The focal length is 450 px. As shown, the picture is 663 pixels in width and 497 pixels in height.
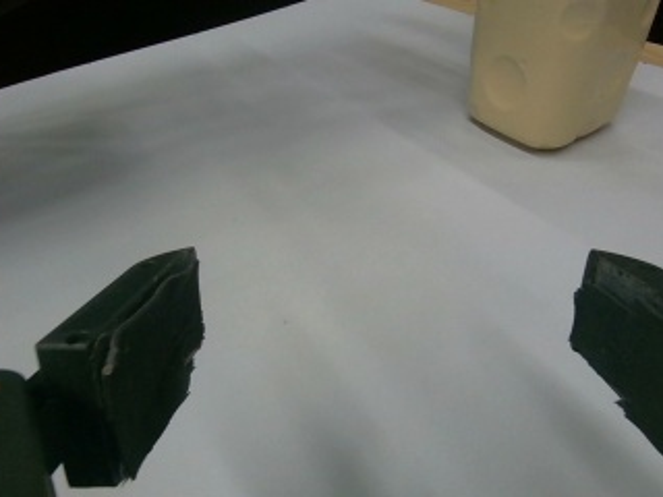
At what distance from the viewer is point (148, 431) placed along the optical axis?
0.075 m

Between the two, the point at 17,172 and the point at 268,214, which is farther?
the point at 17,172

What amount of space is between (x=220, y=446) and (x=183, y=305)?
0.111 meters

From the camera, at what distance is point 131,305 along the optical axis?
0.074 meters

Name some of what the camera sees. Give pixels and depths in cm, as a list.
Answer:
- distant cup (550, 71): 24.8 cm

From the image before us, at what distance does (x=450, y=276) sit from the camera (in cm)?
22.3

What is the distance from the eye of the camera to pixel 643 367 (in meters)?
0.072

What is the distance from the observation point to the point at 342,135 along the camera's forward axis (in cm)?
33.4

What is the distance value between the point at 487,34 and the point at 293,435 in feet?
0.822

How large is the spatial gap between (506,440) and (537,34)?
0.210 metres

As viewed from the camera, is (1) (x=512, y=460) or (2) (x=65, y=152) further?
(2) (x=65, y=152)

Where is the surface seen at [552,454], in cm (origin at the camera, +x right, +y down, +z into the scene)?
(7.9, 7.4, 15.8)

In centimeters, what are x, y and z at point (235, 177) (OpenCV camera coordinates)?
(-6.6, -4.9, 31.0)

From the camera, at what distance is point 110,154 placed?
35.1cm

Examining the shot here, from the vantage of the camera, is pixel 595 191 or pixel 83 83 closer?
pixel 595 191

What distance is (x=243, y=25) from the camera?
0.545m

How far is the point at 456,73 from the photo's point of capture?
0.390 meters

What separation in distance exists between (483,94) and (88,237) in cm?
26.9
